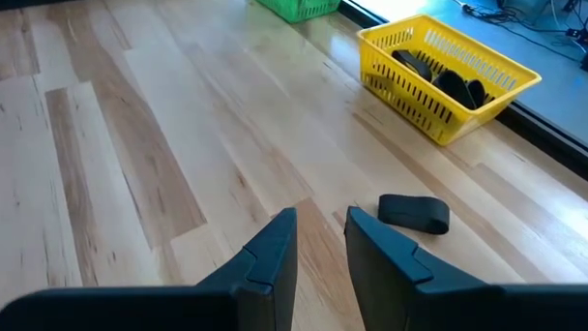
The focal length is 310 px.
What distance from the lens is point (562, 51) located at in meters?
2.22

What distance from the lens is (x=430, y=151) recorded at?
0.30m

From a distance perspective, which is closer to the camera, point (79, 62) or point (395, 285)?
point (395, 285)

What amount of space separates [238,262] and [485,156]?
1.023 ft

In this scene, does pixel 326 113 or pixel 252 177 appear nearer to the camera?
pixel 252 177

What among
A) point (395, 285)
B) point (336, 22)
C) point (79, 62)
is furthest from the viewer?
point (336, 22)

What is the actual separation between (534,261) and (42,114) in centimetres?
45.0

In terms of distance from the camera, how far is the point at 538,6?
100.12 inches

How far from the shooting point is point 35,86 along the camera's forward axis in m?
0.33

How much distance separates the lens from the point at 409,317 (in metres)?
0.06

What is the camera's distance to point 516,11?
261.4 cm

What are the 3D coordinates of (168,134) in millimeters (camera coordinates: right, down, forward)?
(-119, -30, 299)

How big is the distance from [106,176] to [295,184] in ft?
0.52

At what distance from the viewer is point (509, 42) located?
2283 mm

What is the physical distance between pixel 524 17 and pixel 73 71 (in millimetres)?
3270

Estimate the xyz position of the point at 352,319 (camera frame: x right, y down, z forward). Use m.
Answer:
(0.038, 0.099, 0.201)

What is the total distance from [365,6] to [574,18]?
301.1 cm

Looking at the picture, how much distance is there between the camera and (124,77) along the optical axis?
0.35 m

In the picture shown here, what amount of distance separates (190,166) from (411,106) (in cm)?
22.0

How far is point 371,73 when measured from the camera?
13.45 inches

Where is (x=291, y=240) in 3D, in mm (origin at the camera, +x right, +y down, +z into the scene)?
(-1, 19, 78)

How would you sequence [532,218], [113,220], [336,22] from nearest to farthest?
[113,220]
[532,218]
[336,22]

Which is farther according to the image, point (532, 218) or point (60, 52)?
point (60, 52)
